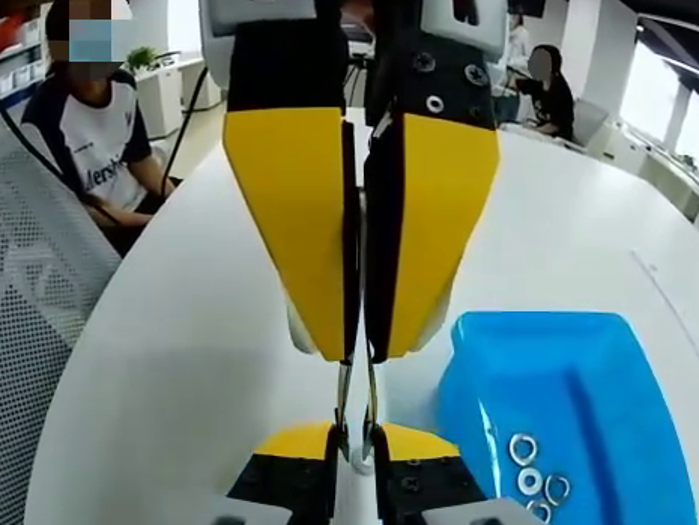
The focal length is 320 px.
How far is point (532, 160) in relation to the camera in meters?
0.50

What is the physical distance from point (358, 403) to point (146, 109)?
11.096ft

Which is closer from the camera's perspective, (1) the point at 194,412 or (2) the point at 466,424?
(2) the point at 466,424

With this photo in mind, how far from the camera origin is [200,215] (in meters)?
0.28

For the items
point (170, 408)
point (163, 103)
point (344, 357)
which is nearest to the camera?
point (344, 357)

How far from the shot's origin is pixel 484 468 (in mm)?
90

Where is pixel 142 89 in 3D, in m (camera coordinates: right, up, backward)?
(-1.983, 1.680, -2.227)

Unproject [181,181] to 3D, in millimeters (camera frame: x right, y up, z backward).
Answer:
(-498, 245, -828)

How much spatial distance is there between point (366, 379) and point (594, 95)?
4.38 meters

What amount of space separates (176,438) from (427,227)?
155 mm

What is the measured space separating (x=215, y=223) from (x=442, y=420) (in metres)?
0.24

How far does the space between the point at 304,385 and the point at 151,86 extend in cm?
330.7

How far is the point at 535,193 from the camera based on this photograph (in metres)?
0.38

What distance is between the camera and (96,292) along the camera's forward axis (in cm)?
20.0

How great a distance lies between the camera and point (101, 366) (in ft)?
0.48

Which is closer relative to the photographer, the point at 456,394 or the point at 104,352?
the point at 456,394

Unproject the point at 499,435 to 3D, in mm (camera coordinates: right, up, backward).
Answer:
(78, -90, -135)

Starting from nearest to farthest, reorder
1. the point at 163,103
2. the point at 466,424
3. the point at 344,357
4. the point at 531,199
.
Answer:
the point at 344,357, the point at 466,424, the point at 531,199, the point at 163,103

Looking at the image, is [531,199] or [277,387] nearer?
[277,387]

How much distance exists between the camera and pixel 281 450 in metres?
0.08

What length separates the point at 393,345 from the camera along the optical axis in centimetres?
6.1

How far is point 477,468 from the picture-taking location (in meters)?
0.10

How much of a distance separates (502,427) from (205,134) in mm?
3200
